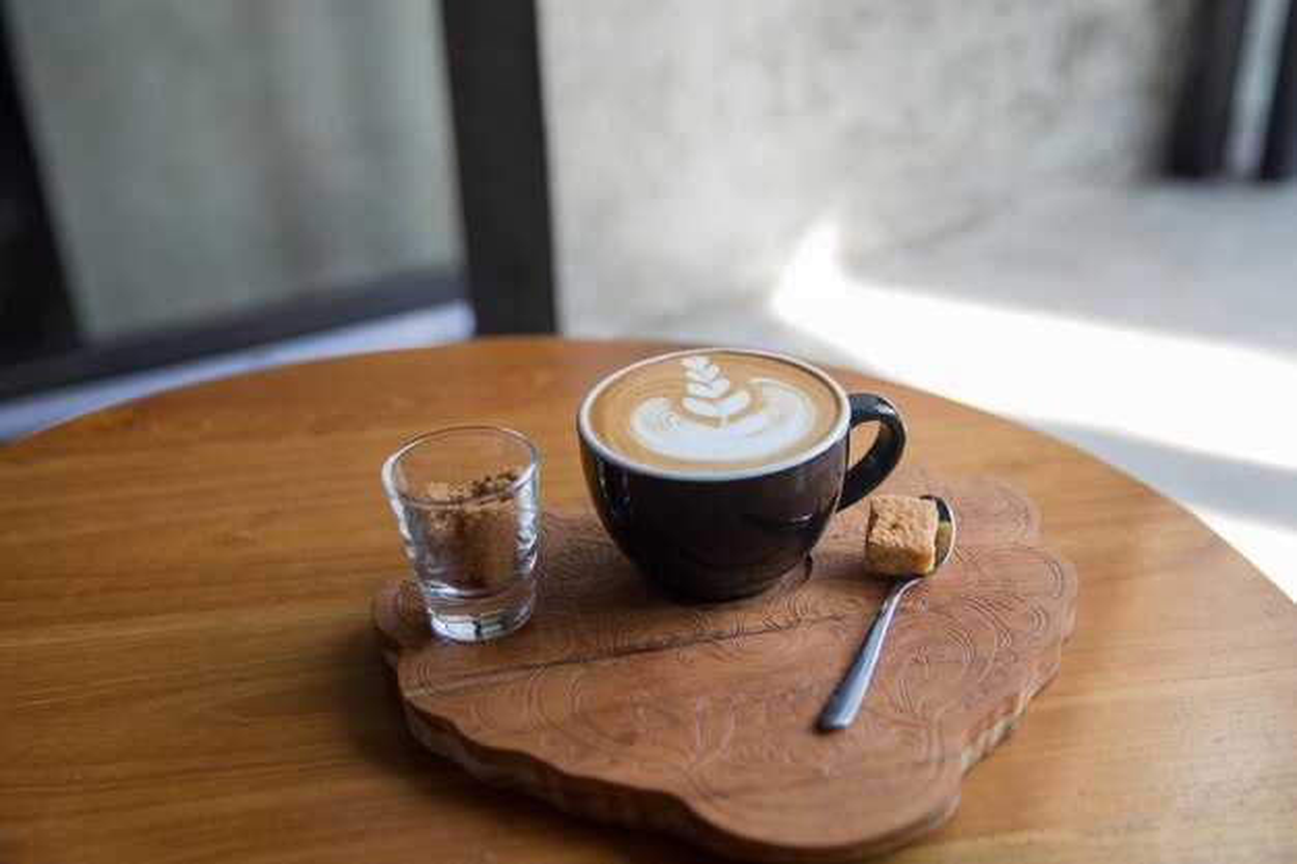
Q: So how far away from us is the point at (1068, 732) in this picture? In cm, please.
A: 63.6 cm
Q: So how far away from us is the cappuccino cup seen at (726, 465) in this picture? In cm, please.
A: 65.8 cm
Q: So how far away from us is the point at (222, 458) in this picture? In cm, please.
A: 82.3 cm
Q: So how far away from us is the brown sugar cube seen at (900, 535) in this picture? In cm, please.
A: 69.4 cm
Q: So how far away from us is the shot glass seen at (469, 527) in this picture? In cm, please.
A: 65.7 cm
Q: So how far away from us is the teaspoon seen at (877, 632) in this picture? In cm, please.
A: 66.4 cm
